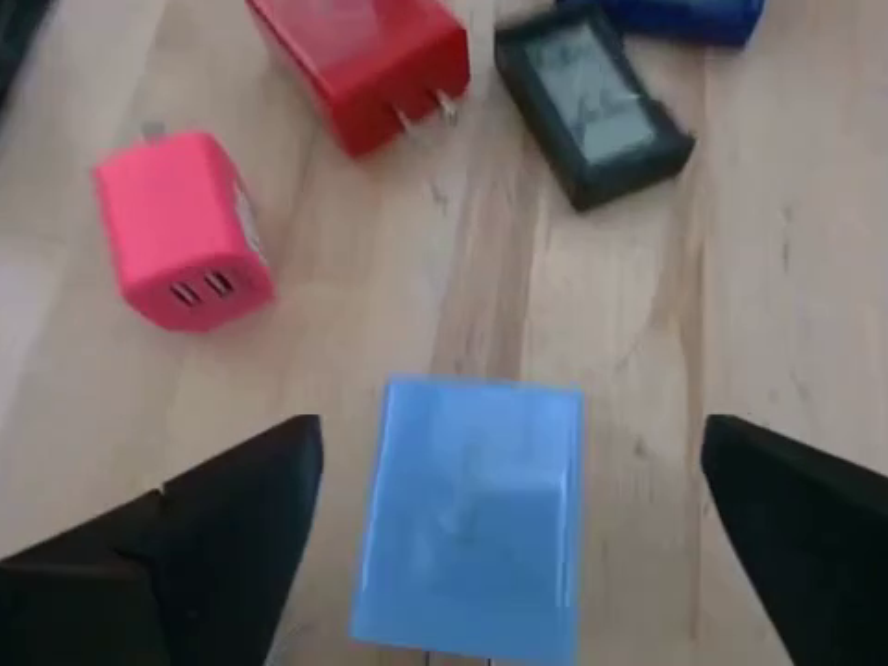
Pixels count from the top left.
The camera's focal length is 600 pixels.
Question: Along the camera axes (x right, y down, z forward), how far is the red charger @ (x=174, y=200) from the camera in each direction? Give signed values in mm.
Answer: [-67, -33, 144]

